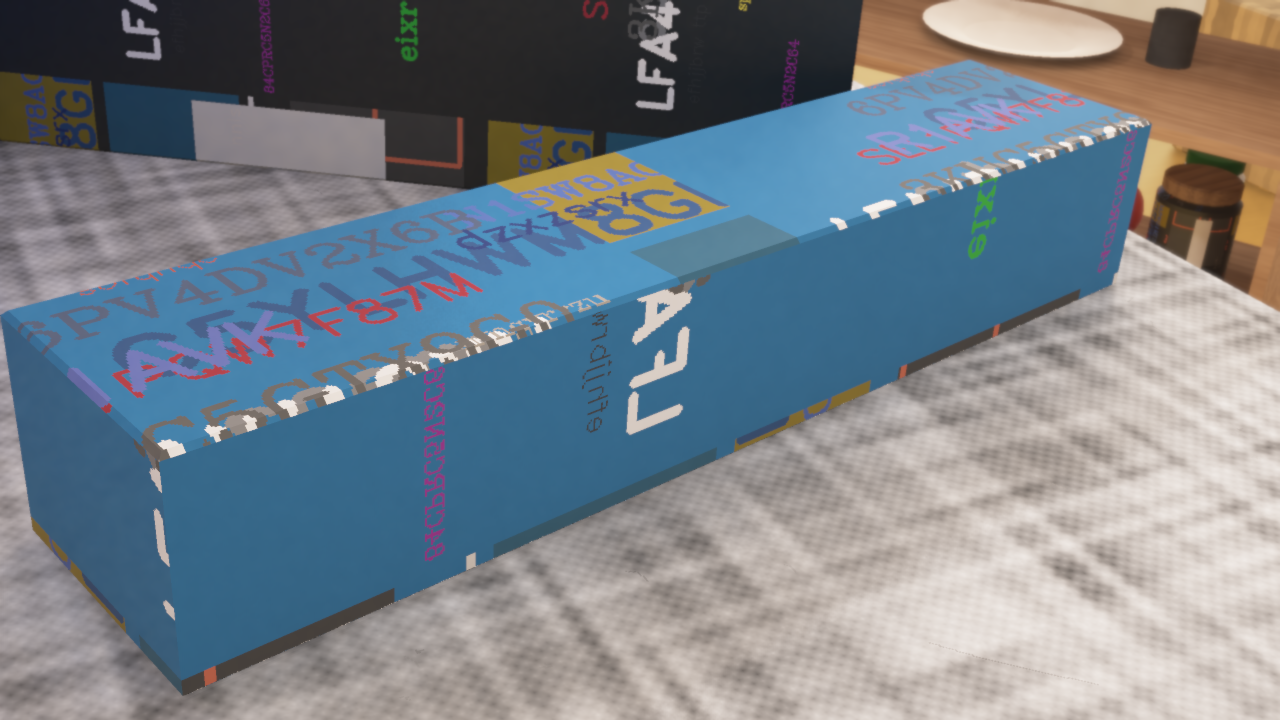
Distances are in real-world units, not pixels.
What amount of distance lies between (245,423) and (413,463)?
27mm

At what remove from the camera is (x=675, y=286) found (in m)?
0.226

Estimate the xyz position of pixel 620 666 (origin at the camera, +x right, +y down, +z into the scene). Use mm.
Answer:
(-3, 40, 205)

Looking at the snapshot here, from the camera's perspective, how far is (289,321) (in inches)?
8.17

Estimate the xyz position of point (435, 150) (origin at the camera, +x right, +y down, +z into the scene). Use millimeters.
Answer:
(-45, -46, 340)

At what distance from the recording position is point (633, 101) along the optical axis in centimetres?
33.0

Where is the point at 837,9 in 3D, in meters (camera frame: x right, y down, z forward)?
(0.040, -0.071, 0.315)

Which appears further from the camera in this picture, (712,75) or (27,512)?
(712,75)

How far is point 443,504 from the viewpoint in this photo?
212mm

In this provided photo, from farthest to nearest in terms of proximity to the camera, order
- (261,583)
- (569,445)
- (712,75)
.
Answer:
(712,75)
(569,445)
(261,583)

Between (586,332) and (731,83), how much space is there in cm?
12.4

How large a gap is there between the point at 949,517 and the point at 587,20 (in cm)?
13.8

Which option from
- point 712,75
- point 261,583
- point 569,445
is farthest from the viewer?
point 712,75

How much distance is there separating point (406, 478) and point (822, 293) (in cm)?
8.1

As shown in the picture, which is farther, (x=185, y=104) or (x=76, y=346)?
(x=185, y=104)

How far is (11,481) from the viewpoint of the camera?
0.234 m

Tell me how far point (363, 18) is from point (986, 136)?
132 millimetres

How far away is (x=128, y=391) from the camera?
0.189 m

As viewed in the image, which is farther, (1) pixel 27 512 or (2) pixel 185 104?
(2) pixel 185 104

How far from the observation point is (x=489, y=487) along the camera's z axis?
216 mm

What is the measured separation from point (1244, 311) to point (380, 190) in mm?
183

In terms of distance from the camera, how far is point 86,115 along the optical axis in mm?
347

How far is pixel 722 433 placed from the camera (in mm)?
248
